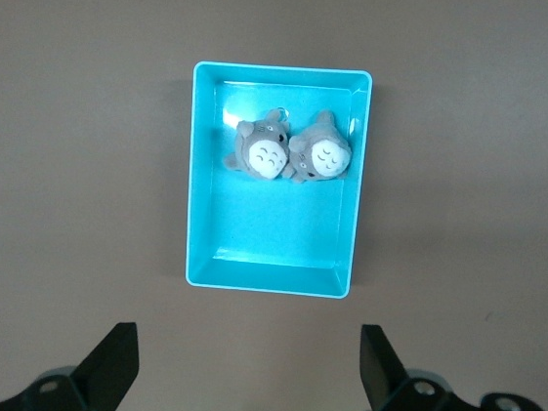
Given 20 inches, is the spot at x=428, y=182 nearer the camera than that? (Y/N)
N
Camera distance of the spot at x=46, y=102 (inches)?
24.7
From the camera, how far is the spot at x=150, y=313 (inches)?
26.9
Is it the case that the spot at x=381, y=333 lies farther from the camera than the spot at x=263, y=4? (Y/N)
N
